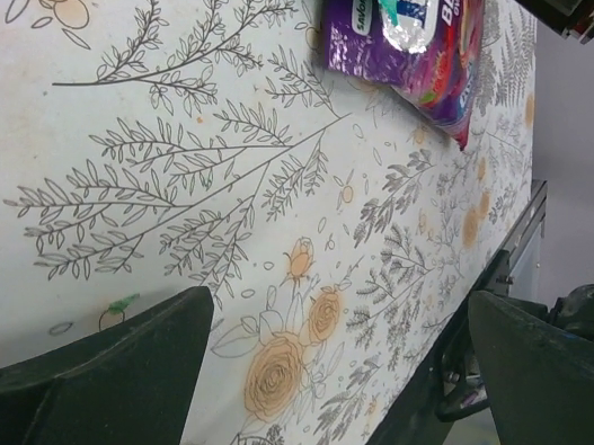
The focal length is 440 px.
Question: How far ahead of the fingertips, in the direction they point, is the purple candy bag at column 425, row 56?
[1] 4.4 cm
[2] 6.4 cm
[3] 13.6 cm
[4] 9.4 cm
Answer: [3] 13.6 cm

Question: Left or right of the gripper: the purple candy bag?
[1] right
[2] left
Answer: [1] right

